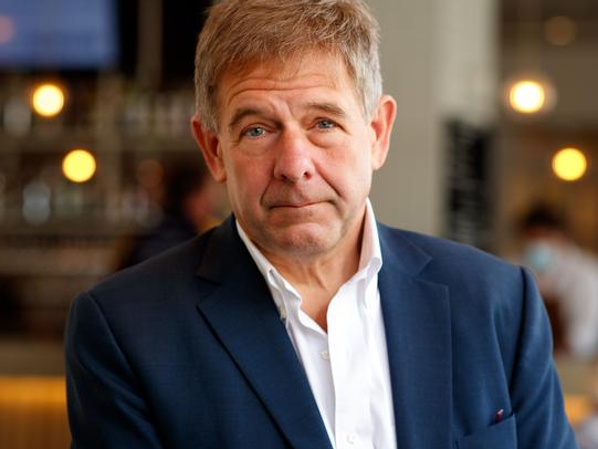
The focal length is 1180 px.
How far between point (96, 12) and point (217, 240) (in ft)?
17.2

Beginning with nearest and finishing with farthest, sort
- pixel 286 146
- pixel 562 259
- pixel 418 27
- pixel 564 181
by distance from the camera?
pixel 286 146 → pixel 418 27 → pixel 562 259 → pixel 564 181

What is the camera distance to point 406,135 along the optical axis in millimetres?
5489

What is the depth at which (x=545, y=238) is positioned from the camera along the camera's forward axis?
6525mm

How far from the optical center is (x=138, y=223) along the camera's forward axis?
21.6 ft

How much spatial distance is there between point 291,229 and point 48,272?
5.66 meters

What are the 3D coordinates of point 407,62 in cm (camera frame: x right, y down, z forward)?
(50, -75, 545)

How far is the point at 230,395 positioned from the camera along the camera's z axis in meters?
1.40

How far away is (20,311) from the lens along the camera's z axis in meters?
7.06

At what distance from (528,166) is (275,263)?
1083cm

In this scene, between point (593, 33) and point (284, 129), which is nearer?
point (284, 129)

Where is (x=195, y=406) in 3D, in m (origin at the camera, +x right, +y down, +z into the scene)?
(-0.12, 0.22, 1.40)

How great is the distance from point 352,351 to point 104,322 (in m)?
0.31

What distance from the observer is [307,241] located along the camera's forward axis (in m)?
1.42

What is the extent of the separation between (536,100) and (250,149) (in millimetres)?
5826

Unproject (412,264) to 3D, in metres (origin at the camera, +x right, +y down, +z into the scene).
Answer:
(0.15, 0.05, 1.57)

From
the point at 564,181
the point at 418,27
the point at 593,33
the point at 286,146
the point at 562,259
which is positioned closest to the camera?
the point at 286,146

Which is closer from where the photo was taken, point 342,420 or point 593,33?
point 342,420

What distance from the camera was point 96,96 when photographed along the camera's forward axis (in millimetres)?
6752

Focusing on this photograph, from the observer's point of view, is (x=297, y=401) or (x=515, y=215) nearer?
(x=297, y=401)

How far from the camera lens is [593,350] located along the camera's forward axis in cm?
643

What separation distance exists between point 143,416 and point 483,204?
4656 millimetres

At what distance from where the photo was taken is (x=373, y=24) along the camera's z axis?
4.86 ft
